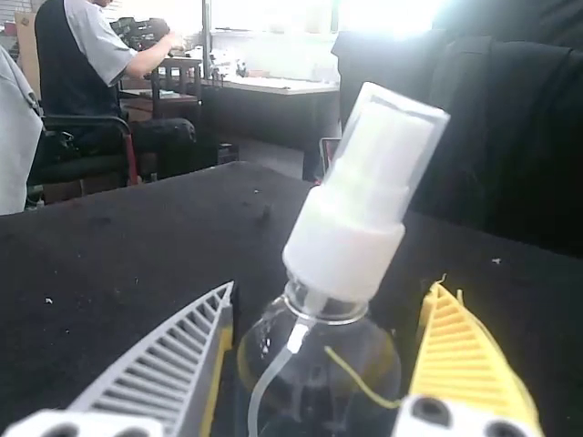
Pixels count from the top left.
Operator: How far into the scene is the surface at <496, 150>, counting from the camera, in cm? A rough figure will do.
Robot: It's 46 centimeters away.
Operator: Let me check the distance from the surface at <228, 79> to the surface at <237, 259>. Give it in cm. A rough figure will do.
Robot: Somewhere around 199 centimeters.
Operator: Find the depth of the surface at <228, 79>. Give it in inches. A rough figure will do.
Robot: Somewhere near 85 inches.
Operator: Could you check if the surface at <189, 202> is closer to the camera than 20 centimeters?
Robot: no
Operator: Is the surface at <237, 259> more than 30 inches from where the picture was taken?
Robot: no
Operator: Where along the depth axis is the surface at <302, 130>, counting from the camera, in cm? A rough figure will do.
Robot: 201 centimeters from the camera.
